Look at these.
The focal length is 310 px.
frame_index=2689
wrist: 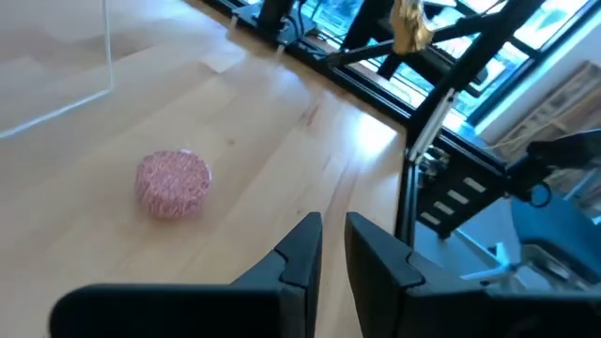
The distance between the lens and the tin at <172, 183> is 26 centimetres.
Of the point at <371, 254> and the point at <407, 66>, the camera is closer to the point at <371, 254>.
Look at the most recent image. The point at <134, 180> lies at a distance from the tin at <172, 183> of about 6 centimetres.
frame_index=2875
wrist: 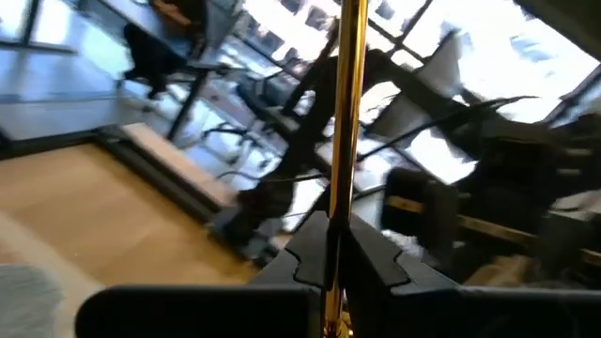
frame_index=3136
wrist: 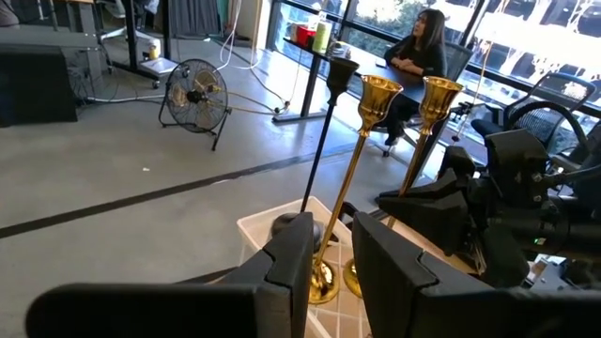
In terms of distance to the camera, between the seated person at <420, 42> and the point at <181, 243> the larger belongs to the seated person at <420, 42>.
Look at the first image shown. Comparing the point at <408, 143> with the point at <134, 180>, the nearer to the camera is the point at <134, 180>.
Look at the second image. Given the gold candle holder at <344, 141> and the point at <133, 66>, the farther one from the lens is the point at <133, 66>.
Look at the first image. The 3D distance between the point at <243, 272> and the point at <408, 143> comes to 43 centimetres.
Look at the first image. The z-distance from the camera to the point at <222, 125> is 39 centimetres.
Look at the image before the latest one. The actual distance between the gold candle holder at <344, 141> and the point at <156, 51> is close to 279 centimetres.
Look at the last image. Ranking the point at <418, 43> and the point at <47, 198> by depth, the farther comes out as the point at <418, 43>.
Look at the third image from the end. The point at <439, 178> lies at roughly 66 centimetres from the camera.
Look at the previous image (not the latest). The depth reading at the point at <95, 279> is 42 centimetres.
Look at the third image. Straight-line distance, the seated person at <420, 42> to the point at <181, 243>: 234 centimetres.
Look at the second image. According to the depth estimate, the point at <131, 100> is 263 centimetres from the camera.
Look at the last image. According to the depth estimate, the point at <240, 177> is 213 centimetres from the camera.
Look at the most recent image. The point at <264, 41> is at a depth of 457 centimetres.
